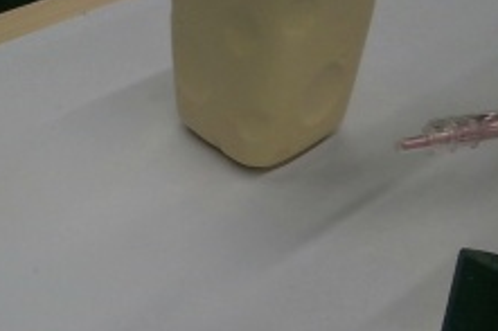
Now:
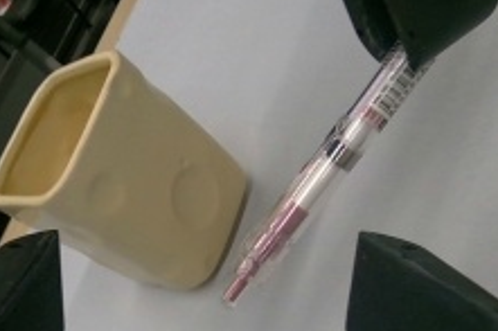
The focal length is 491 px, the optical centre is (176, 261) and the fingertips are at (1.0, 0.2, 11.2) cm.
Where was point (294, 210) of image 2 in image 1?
out of view
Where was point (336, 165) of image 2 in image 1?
out of view
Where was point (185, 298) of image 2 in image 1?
[233, 175]
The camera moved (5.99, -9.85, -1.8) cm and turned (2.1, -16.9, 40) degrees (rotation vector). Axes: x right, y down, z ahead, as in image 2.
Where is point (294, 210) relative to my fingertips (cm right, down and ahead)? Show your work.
Same point in image 1: out of view, so can't triangulate
Estimated depth ≈ 14.6 cm
Right of the camera = (x − centre x) × depth ÷ focal length = (294 − 176) × 14.6 ÷ 491 = 3.5 cm
Down from the camera = (y − centre y) × depth ÷ focal length = (210 − 261) × 14.6 ÷ 491 = -1.5 cm
Offset = (right, down, depth) − fingertips = (3.5, -1.5, 14.6) − (1.0, 0.2, 11.2) = (2.5, -1.7, 3.4) cm
Would the fingertips close on that exact spot? no
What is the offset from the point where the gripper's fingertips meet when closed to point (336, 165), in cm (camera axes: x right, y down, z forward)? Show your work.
Same point in image 1: out of view, so can't triangulate
Estimated depth ≈ 14.1 cm
Right of the camera = (x − centre x) × depth ÷ focal length = (336 − 176) × 14.1 ÷ 491 = 4.6 cm
Down from the camera = (y − centre y) × depth ÷ focal length = (165 − 261) × 14.1 ÷ 491 = -2.8 cm
Offset = (right, down, depth) − fingertips = (4.6, -2.8, 14.1) − (1.0, 0.2, 11.2) = (3.6, -3.0, 2.9) cm
Would the fingertips close on that exact spot? no
